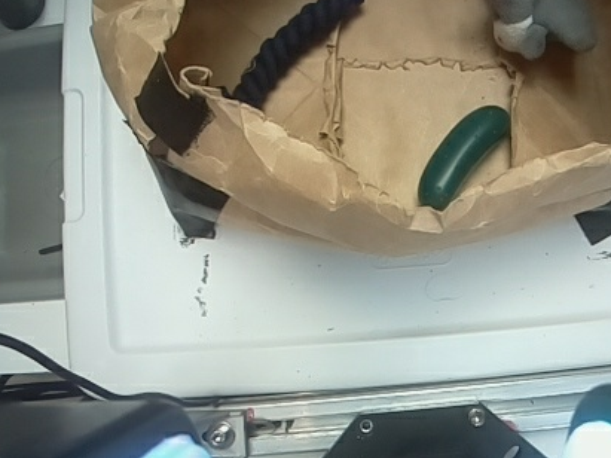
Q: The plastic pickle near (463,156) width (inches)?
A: 0.9 in, roughly.
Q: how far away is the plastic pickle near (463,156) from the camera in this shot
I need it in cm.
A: Approximately 26.6 cm.
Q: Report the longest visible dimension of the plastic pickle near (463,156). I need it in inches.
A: close to 2.8 in
